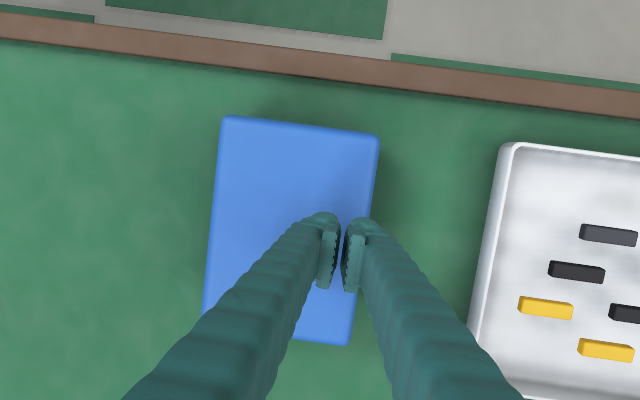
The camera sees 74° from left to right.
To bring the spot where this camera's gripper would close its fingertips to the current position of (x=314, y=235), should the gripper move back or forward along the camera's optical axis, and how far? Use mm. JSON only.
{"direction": "back", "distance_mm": 41}

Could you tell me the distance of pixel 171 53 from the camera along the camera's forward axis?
0.41 metres

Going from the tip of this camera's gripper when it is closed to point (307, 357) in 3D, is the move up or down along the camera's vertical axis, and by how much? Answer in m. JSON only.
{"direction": "down", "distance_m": 0.132}

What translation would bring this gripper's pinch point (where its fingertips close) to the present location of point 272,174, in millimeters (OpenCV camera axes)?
(-53, -55, 41)

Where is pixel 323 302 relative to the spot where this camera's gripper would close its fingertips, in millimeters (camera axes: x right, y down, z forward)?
(-12, 49, 51)

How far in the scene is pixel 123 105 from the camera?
0.43m

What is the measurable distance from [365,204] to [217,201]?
0.12m

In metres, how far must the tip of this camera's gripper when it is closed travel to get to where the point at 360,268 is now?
0.04

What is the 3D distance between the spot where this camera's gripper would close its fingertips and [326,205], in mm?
52

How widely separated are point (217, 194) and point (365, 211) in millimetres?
120

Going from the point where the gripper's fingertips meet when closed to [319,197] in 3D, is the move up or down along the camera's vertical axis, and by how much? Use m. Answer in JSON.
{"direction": "up", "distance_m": 0.037}

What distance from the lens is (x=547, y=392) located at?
16.51 inches

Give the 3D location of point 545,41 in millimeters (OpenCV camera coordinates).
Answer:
(600, -421, 1136)

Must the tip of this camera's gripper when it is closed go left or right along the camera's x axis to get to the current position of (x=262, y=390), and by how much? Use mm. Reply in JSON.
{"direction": "left", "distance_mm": 31}

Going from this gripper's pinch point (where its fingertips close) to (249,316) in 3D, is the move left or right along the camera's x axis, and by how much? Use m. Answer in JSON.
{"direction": "left", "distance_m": 0.036}

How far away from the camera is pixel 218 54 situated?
40.8 centimetres

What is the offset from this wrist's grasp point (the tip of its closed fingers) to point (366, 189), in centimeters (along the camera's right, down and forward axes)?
(2.2, -4.3, 3.9)

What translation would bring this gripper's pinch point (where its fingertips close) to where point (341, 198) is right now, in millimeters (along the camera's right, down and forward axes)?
(3, -36, 40)

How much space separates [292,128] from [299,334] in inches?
6.68

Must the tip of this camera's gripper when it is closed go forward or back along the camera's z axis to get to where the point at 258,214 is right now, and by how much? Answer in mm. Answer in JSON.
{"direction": "forward", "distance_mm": 45}
